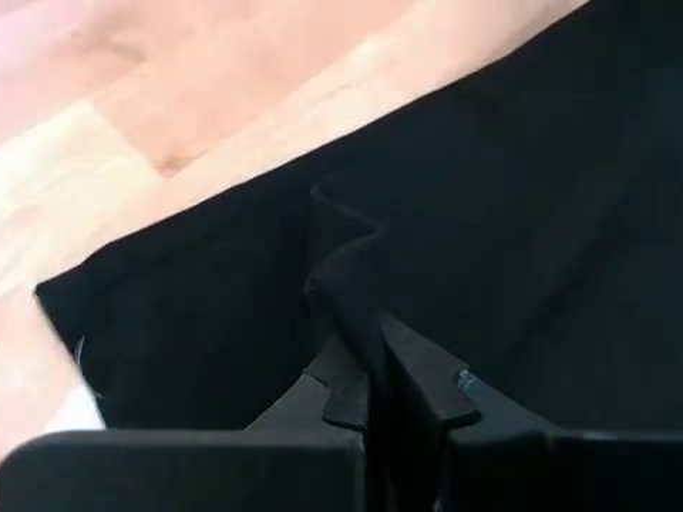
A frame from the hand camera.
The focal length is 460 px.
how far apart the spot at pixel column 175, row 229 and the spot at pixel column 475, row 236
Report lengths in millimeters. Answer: 131mm
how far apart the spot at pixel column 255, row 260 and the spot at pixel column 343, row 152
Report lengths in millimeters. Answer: 69mm
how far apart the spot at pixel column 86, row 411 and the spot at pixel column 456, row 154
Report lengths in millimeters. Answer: 192mm
